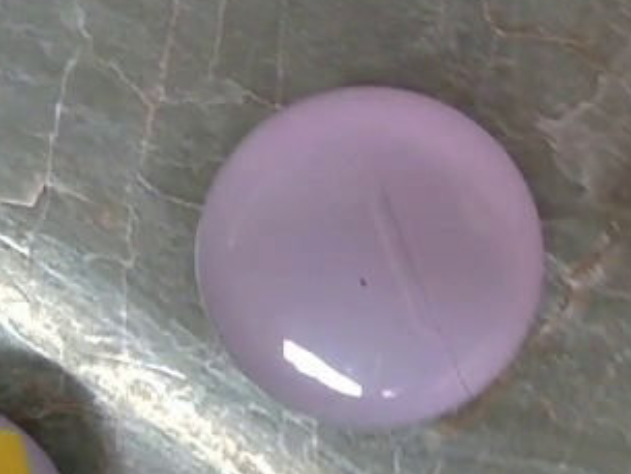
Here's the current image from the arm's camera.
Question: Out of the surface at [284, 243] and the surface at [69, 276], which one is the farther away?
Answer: the surface at [69, 276]

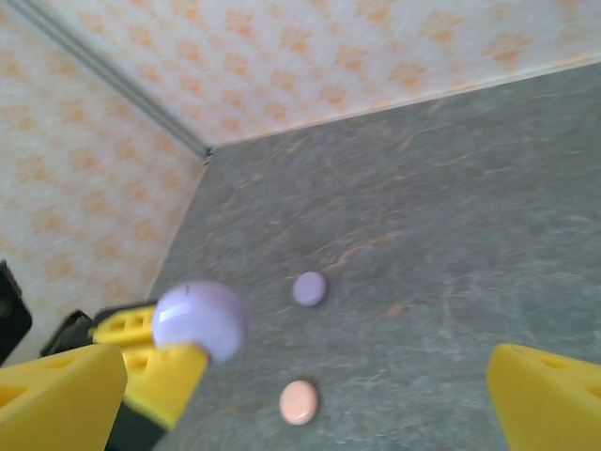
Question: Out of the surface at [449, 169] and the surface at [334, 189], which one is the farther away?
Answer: the surface at [334, 189]

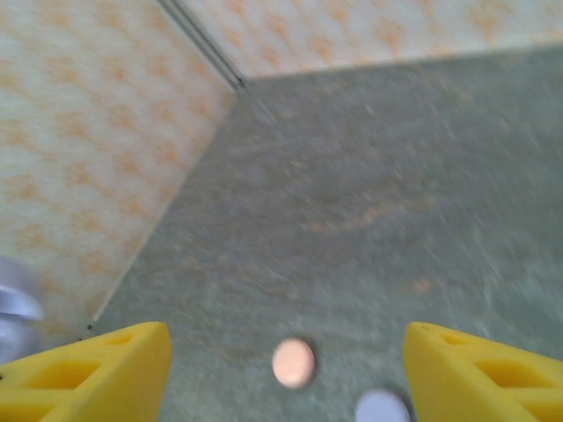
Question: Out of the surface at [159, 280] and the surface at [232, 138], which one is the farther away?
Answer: the surface at [232, 138]

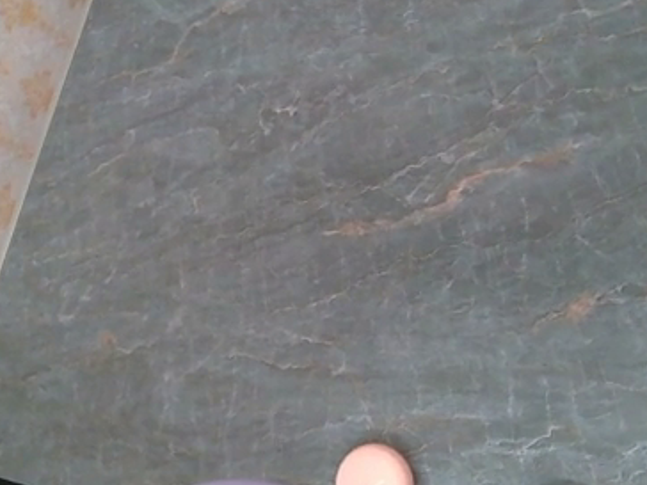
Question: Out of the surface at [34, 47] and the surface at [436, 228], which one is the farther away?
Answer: the surface at [34, 47]

